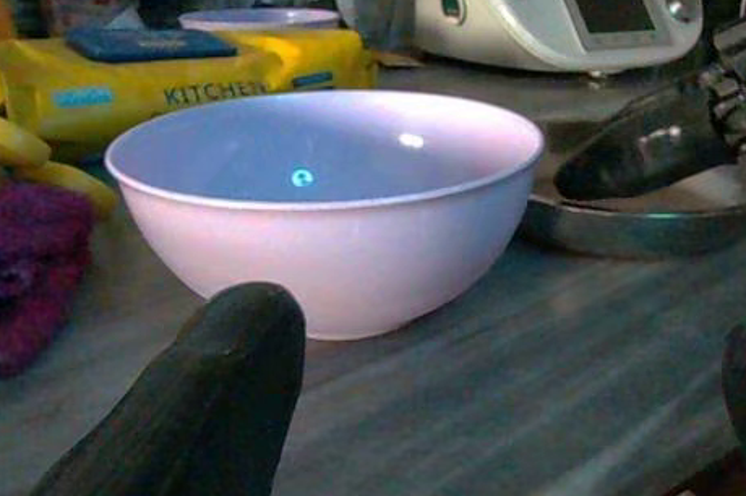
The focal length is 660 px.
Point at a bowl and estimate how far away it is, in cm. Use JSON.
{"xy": [373, 201], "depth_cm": 16.7}
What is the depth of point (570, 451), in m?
0.176
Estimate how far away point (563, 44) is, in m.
0.594
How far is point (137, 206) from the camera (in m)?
0.185
